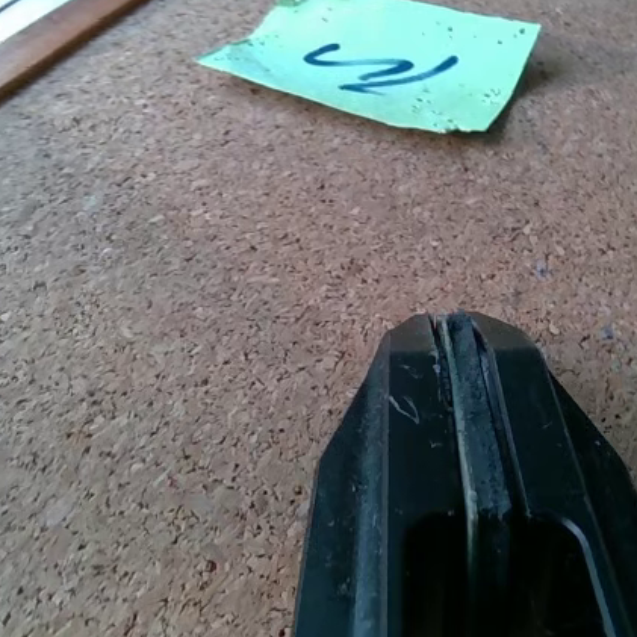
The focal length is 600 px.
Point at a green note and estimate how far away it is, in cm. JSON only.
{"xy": [400, 62], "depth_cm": 16.4}
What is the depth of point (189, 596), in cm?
8.5
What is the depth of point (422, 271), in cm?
12.1
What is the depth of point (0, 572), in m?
0.09
